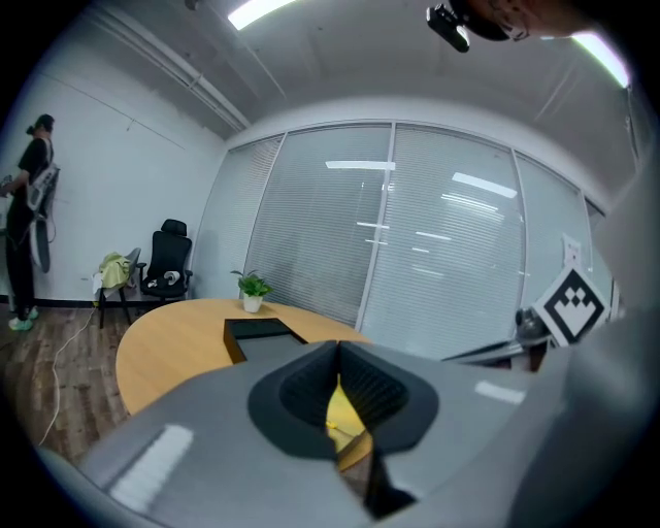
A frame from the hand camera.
Question: Which one's further back, the point at (213, 267) or the point at (342, 185)?
A. the point at (213, 267) B. the point at (342, 185)
Answer: A

Question: Which lies at a shorter distance from the camera: the point at (266, 141) or the point at (462, 187)?
A. the point at (266, 141) B. the point at (462, 187)
Answer: B

Question: Give the depth of the point at (254, 218) relative to the camera.
A. 74.7 inches B. 52.2 inches C. 106.8 inches
Answer: B

